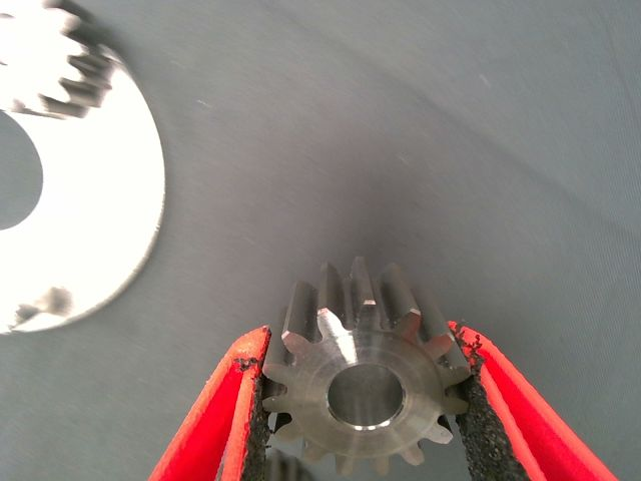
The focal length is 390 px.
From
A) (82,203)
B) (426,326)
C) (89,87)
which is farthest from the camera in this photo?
(82,203)

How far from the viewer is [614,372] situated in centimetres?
20.2

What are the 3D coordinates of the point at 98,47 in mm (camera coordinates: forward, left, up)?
(150, 90, 74)

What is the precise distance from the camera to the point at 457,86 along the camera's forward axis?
16.4cm

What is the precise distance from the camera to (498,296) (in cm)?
18.8

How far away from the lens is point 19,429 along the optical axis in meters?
0.182

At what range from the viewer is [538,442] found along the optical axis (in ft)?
0.211

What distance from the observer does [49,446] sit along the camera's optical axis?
0.607 ft

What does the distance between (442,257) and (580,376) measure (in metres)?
0.104

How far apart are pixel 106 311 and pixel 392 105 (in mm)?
156

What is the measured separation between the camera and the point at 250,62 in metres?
0.156

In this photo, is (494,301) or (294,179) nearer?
(294,179)

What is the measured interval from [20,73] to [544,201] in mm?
210

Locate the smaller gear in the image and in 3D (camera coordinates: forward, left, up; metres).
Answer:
[366,385], at (0.080, -0.008, -0.031)

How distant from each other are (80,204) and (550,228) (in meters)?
0.210

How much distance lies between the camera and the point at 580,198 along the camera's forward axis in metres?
0.179

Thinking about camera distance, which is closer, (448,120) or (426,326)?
(426,326)

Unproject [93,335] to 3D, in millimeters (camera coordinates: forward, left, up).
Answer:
(174, 107, -46)

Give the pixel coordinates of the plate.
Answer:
[100, 200]
